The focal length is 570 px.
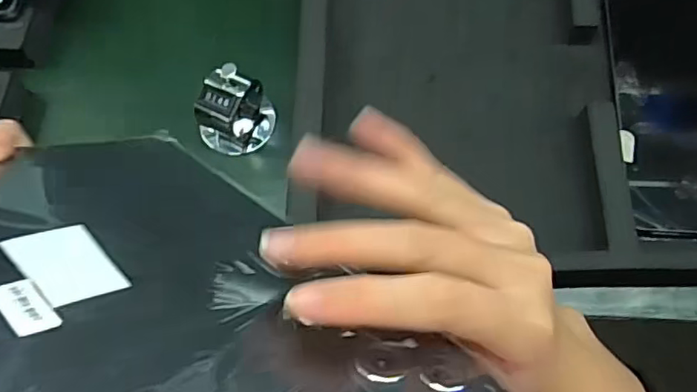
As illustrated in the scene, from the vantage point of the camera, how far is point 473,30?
425 mm

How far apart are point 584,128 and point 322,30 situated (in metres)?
0.20

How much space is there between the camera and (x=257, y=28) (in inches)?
17.77

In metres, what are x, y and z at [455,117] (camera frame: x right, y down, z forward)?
(0.079, -0.058, 0.406)

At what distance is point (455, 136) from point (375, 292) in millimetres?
247

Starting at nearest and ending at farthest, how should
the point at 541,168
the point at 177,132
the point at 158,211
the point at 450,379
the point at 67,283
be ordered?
the point at 450,379, the point at 67,283, the point at 158,211, the point at 541,168, the point at 177,132

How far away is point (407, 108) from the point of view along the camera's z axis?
0.41m

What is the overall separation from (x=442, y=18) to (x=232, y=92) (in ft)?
0.56

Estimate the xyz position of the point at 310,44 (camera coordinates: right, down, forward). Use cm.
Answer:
(-2.6, -11.0, 40.9)

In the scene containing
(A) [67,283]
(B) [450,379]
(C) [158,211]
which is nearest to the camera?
(B) [450,379]

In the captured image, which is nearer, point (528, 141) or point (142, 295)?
point (142, 295)

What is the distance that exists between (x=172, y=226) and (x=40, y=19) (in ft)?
1.02

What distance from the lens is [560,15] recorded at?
16.56 inches

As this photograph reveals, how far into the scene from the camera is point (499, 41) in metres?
0.42

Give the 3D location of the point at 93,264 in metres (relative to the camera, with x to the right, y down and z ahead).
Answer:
(-0.084, 0.022, 0.206)

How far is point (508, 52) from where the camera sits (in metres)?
0.42

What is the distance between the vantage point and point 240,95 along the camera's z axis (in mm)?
389

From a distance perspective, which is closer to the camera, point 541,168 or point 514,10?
point 541,168

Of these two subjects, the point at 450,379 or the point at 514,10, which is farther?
the point at 514,10

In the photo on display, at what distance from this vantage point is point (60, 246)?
0.22 meters

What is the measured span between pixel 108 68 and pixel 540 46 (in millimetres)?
328

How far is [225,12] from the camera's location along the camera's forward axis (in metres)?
0.46

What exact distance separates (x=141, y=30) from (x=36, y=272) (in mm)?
312
